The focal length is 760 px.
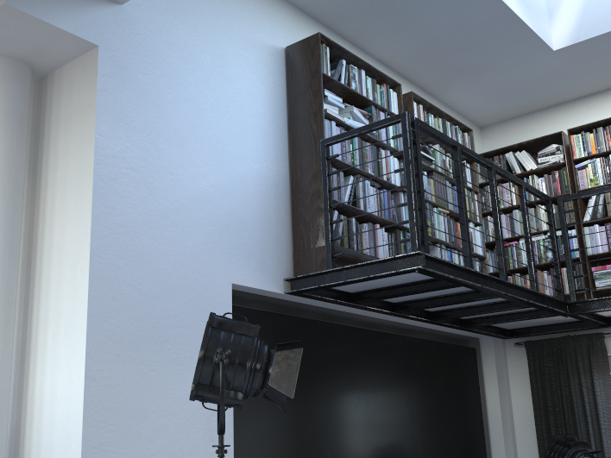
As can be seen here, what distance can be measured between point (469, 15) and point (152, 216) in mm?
3026

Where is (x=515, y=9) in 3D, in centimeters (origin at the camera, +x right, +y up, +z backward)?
(154, 161, -566)

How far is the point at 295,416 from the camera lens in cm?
471

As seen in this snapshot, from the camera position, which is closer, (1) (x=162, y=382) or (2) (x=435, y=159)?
(1) (x=162, y=382)

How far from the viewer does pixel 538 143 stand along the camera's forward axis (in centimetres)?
708

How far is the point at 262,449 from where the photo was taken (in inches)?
174

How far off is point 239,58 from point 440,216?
2.10 m

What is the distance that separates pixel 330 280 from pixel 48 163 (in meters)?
1.71

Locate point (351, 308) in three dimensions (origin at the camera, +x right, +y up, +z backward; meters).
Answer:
(0.31, -0.54, -5.23)

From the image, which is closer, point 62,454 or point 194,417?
point 62,454

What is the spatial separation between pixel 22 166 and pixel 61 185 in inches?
9.4

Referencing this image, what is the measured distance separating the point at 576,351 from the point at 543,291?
0.56 m

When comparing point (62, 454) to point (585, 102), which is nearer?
point (62, 454)

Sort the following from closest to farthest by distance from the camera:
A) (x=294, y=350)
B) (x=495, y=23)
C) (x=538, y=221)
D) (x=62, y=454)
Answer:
(x=294, y=350) → (x=62, y=454) → (x=495, y=23) → (x=538, y=221)

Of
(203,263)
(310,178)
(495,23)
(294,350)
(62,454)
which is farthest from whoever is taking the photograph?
(495,23)

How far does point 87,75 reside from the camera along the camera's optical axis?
3882 millimetres

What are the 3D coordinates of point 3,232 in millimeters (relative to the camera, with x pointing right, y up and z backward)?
(-1481, -17, -3687)

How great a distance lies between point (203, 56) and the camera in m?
4.51

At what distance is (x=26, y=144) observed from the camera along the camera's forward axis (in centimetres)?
392

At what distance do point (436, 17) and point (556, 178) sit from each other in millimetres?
2040

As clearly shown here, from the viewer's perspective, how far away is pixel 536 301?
540 cm

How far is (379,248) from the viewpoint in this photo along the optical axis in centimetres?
514

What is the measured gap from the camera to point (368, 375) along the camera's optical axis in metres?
5.42
